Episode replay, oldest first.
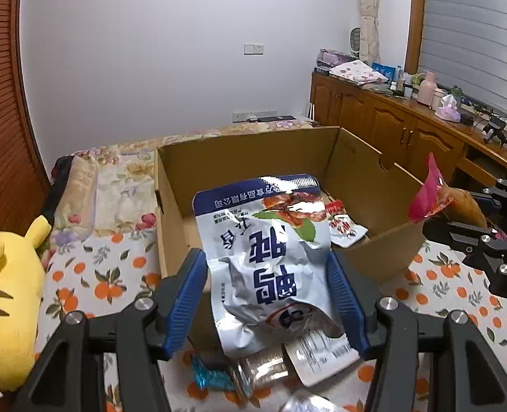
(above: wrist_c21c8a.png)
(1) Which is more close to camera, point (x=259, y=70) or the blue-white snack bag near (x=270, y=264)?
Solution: blue-white snack bag near (x=270, y=264)
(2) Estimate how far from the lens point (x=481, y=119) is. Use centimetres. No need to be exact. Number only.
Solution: 102
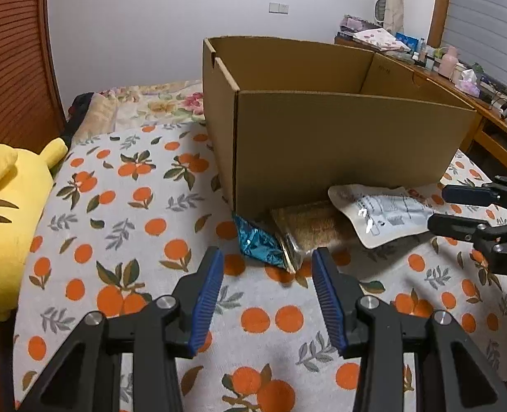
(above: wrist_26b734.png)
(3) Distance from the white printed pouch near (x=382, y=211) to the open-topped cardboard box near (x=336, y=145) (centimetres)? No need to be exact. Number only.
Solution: 7
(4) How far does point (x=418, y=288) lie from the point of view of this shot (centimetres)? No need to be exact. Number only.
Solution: 18
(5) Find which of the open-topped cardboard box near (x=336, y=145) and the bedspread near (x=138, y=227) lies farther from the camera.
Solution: bedspread
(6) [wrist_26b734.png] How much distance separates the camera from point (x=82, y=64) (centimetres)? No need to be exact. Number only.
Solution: 143
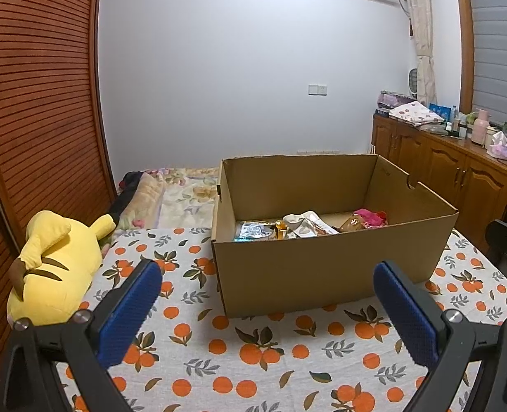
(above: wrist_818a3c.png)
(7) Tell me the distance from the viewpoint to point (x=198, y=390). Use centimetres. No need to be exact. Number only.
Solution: 20
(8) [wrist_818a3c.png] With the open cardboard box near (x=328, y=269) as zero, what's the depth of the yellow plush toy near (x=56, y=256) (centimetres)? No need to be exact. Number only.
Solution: 20
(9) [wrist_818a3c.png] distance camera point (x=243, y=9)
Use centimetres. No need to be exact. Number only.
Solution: 157
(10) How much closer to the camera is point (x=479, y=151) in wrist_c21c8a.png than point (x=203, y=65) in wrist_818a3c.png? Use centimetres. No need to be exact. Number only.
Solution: 84
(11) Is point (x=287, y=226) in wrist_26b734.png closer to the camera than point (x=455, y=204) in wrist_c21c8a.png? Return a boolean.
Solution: false
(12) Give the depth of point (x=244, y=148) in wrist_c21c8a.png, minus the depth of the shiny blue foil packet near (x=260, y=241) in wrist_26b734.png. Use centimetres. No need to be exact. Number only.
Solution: 18
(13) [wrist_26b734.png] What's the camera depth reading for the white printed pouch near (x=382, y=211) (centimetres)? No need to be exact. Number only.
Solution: 19
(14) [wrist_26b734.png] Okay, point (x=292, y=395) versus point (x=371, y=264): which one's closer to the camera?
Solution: point (x=292, y=395)
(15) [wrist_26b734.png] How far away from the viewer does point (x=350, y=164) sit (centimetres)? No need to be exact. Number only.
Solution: 21
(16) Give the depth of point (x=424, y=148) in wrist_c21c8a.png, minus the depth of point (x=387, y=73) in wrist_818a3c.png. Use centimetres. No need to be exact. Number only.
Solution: -70
